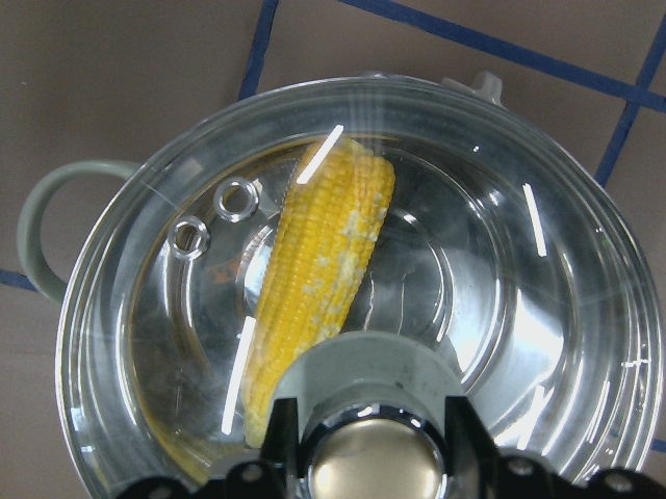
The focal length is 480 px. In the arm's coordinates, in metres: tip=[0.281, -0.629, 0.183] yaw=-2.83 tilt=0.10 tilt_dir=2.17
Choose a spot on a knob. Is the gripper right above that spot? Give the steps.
Knob: at (369, 470)
Spot straight below the gripper: (371, 426)
Gap right in the image ≈ -0.002 m
Gap up in the image ≈ 0.001 m
Image right, in the arm's axes = (cos(yaw), sin(yaw)) = (cos(-2.83), sin(-2.83)) = (-0.952, -0.307)
Image up, in the arm's axes = (-sin(yaw), cos(yaw)) = (0.307, -0.952)
Move = gap right × image right + gap up × image up = -0.002 × (-0.952, -0.307) + 0.001 × (0.307, -0.952) = (0.002, 0.000) m
Goal = tip + move = (0.281, -0.629) + (0.002, 0.000) = (0.283, -0.629) m
Distance to move = √(0.002² + 0.000²) = 0.002 m
Lined up (within 0.02 m)? 0.002 < 0.02, so yes
